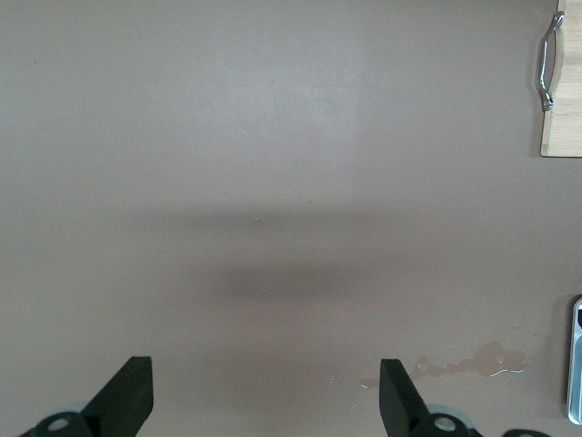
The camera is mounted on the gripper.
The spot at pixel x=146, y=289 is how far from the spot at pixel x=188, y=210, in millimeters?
130 millimetres
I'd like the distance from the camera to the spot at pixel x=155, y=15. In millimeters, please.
479 millimetres
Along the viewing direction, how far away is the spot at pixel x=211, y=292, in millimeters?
547 millimetres
